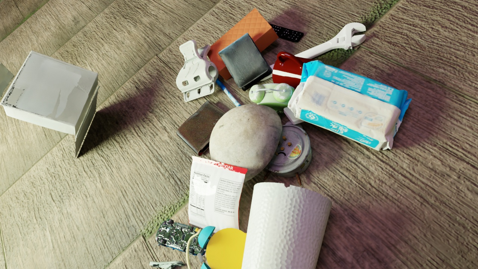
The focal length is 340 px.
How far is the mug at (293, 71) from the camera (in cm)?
74.5
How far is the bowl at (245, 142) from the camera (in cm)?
69.2
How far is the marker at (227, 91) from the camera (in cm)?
86.0
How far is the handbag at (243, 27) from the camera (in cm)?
89.2
